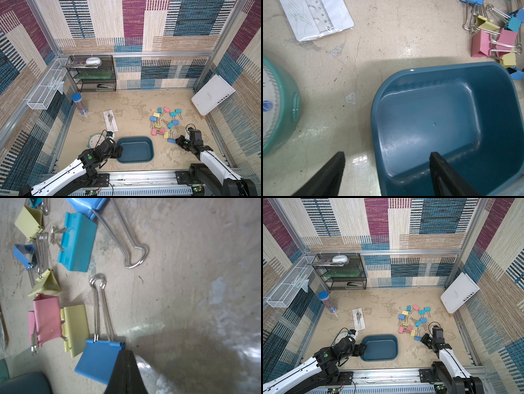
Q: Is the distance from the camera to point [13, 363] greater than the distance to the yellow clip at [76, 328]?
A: yes
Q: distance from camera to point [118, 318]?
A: 0.112m or so.
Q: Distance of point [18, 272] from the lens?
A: About 0.254m.
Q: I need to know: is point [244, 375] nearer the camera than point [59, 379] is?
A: yes
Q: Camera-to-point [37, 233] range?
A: Somewhere near 0.185m.
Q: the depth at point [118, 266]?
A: The depth is 0.109m.
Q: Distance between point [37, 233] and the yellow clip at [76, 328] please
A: It comes to 0.182m.
